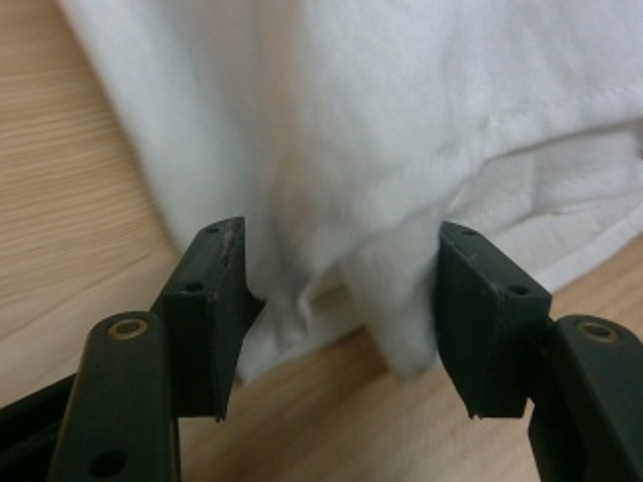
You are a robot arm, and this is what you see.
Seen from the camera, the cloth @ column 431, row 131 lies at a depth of 0.111 meters.
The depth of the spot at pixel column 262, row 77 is 0.121 meters.
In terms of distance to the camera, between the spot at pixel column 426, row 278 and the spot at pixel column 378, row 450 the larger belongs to the spot at pixel column 378, row 450.
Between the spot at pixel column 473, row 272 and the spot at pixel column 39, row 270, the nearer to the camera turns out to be the spot at pixel column 473, row 272.
